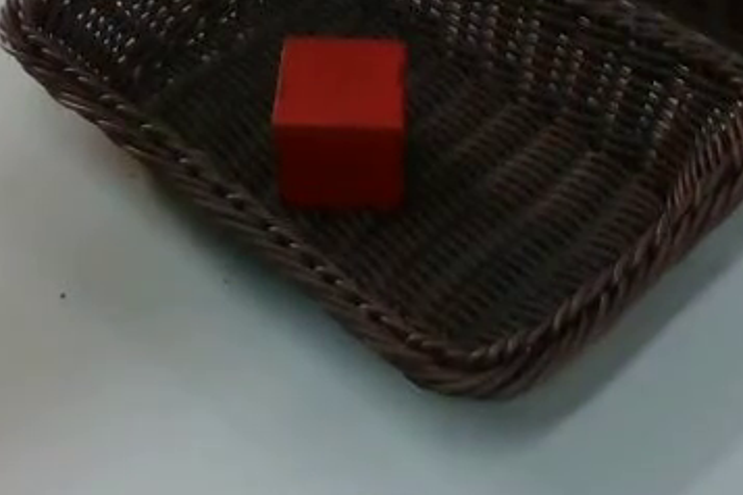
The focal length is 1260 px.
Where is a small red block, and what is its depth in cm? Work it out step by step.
Location: (342, 84)
Endpoints: (339, 38), (339, 206)
Size in pixels = 206 - 38 = 168 px
True size ≈ 6.7 cm
Depth = focal length · true size / size in pixels = 1260 · 6.7 / 168 = 50.2 cm
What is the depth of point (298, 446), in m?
0.451
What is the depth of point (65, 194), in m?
0.537
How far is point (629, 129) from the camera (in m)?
0.523
